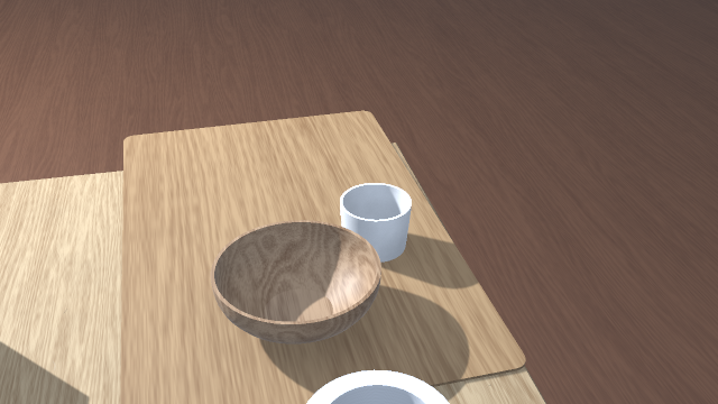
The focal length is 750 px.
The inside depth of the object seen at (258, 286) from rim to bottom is 1.8 in.
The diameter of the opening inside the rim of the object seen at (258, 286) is 5.2 in.
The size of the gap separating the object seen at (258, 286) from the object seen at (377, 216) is 0.8 in.
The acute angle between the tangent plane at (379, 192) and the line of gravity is 3 deg.
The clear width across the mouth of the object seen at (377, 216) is 2.4 in.
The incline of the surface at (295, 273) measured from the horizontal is 32 deg.
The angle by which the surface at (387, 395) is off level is 90 deg.
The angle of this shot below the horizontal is 32 deg.
